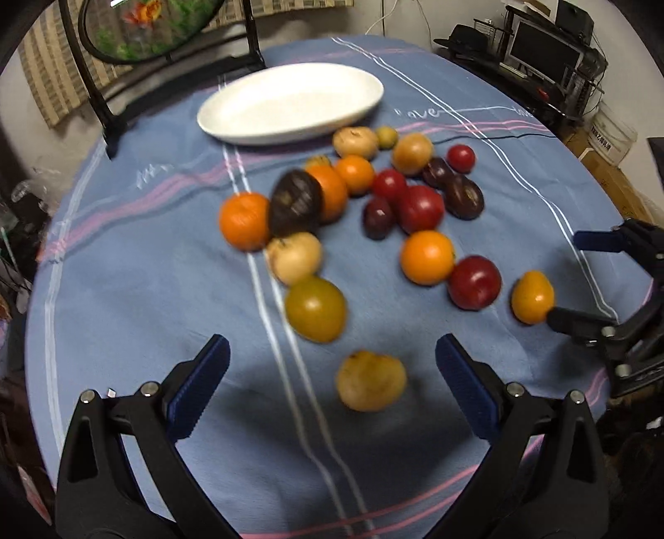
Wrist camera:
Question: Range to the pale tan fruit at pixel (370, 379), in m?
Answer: about 0.121 m

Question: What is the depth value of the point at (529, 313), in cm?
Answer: about 14.2 cm

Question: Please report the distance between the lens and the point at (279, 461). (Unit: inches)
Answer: about 4.7 in

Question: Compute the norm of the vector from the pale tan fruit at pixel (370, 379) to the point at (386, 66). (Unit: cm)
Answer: about 51.1 cm

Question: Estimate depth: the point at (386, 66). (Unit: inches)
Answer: about 14.7 in

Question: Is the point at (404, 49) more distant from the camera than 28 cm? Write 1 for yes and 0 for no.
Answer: 1

